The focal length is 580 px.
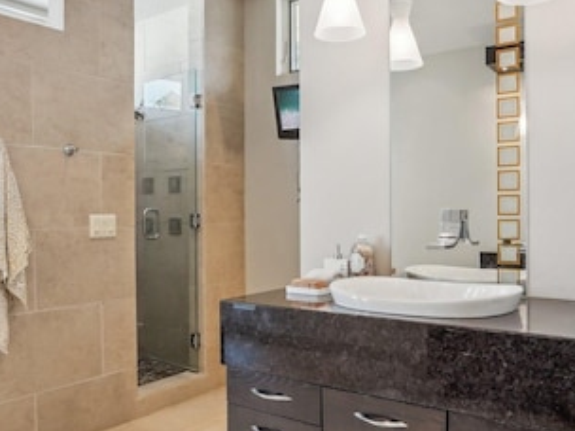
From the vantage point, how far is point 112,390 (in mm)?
3241

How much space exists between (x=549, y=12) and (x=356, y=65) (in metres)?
0.76

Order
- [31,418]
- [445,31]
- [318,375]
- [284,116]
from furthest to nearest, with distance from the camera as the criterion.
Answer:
[284,116]
[31,418]
[445,31]
[318,375]

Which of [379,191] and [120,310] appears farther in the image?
[120,310]

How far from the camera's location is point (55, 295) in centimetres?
294

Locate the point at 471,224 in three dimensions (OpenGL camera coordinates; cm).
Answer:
(69, -3, -222)

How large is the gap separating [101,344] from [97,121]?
49.2 inches

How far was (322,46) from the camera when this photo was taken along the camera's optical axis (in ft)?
8.51

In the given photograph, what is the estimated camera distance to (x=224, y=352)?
204 centimetres

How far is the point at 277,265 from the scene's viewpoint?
13.3 ft

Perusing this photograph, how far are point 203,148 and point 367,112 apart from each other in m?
1.64

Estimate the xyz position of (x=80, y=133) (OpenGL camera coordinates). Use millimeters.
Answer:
(-1129, 447, -3063)

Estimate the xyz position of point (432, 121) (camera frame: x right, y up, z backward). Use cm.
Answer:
(57, 37, -232)

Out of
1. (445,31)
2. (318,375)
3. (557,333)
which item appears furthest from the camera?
(445,31)

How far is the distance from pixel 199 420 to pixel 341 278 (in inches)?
64.1

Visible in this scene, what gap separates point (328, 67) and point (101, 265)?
1654mm

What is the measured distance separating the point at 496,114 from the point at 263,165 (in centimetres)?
214

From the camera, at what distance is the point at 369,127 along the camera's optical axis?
2477mm

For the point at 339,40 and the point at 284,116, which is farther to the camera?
the point at 284,116

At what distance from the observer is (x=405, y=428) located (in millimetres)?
1692

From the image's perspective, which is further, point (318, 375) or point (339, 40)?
point (339, 40)

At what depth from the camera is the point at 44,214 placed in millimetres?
2878

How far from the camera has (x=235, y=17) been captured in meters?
4.08
